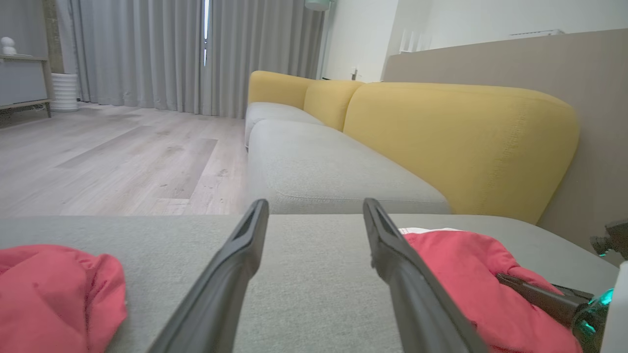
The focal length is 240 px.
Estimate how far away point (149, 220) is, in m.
0.326
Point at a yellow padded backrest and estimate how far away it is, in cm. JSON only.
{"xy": [483, 138], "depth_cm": 68.1}
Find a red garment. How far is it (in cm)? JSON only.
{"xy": [62, 283], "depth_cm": 14.7}
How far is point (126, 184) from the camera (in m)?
1.142
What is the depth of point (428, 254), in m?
0.266
